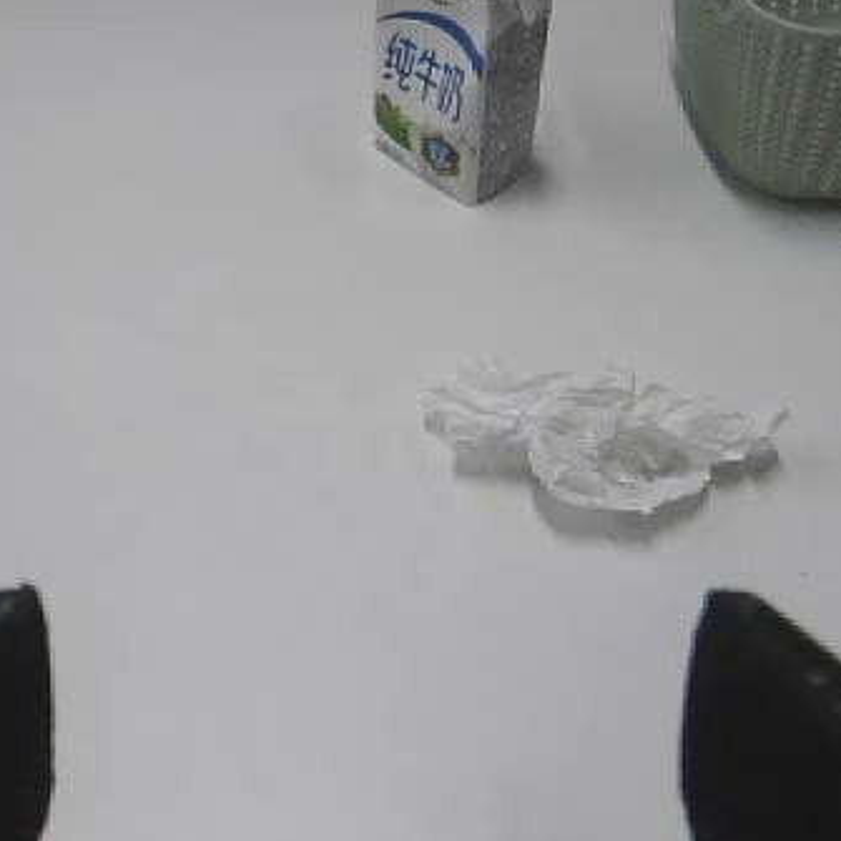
**How far are the pincers' tips from the paper at (613, 443)?**
Approx. 318mm

**Which side of the fingers is the basket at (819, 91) on, and how far over?**
Right by 176mm

**How far must the end effector move forward until its tips are level with the basket?**
Approx. 375mm

